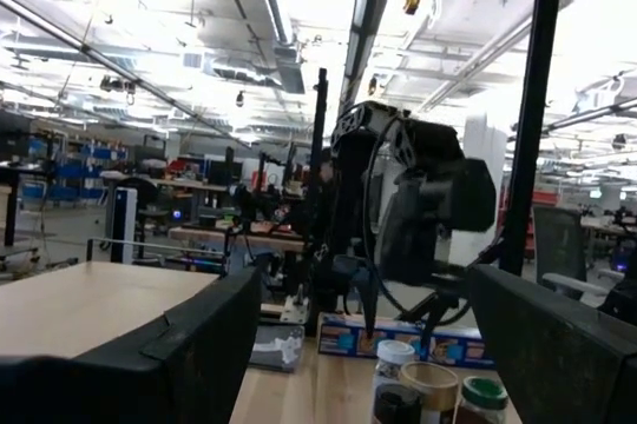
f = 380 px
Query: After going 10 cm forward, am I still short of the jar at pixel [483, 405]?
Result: Yes
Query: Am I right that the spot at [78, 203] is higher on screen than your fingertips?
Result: Yes
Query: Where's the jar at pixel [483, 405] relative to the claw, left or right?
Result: right
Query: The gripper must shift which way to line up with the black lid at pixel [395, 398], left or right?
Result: right
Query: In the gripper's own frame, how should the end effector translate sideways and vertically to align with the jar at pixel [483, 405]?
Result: Right by 13.9 cm / down by 24.5 cm
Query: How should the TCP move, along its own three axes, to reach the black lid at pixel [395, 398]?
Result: Right by 5.0 cm / down by 22.3 cm / forward by 17.6 cm
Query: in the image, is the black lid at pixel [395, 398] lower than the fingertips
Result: Yes
